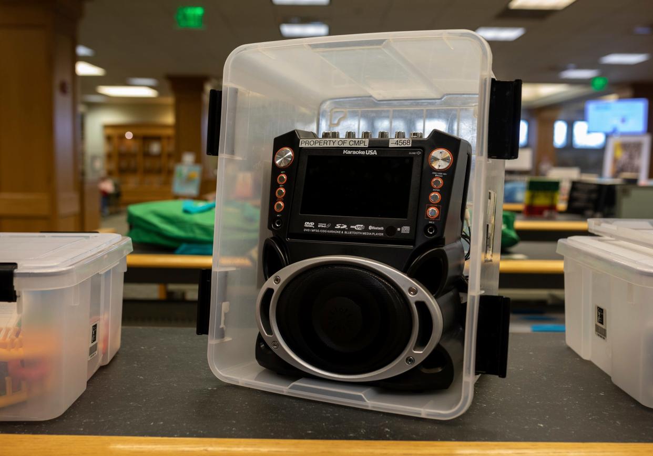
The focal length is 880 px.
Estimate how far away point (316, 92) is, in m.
1.478
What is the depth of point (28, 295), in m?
1.153
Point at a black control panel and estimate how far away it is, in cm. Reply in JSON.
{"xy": [368, 189], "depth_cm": 123.9}
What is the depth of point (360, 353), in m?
1.204
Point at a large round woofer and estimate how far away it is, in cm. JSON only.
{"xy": [344, 318], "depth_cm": 119.3}
